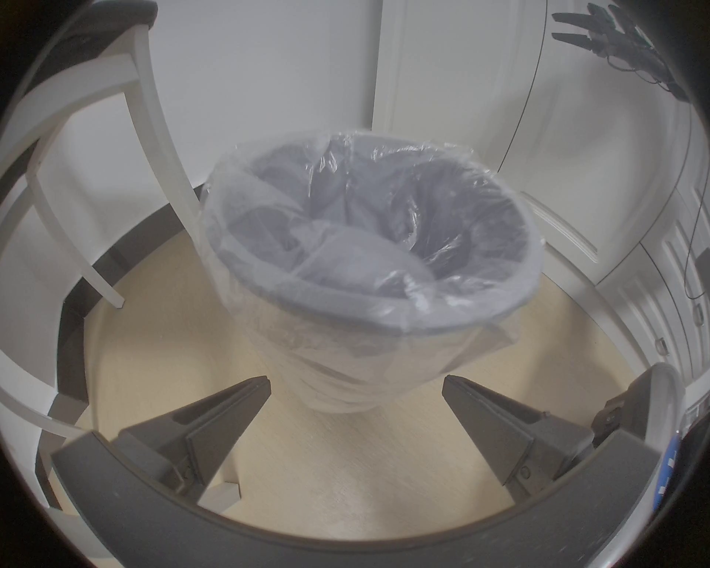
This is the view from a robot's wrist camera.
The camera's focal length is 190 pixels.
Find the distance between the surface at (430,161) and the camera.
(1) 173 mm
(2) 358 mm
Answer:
(1) 173 mm
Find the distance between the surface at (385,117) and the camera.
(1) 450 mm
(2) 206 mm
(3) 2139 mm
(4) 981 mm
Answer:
(1) 450 mm
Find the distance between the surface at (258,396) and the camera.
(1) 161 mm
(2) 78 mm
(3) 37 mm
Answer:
(2) 78 mm
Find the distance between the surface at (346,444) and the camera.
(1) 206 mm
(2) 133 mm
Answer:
(1) 206 mm
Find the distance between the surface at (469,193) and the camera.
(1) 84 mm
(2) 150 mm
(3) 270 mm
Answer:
(2) 150 mm
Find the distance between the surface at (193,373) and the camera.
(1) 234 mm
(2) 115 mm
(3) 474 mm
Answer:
(1) 234 mm
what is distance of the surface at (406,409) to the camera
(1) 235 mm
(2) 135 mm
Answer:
(1) 235 mm
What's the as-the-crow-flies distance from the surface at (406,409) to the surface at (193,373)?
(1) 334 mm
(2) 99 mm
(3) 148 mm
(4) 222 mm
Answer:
(1) 334 mm
